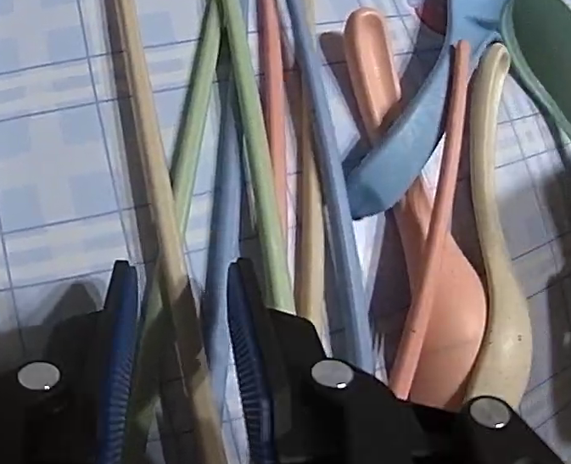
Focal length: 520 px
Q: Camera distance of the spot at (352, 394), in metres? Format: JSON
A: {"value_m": 0.083}
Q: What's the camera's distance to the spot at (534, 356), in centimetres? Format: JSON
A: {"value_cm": 18.1}
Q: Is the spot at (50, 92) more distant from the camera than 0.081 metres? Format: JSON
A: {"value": true}
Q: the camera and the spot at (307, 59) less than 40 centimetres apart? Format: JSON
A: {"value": true}
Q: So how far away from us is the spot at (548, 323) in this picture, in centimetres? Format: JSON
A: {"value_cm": 18.5}
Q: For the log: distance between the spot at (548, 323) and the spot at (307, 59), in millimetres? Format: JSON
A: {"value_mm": 136}
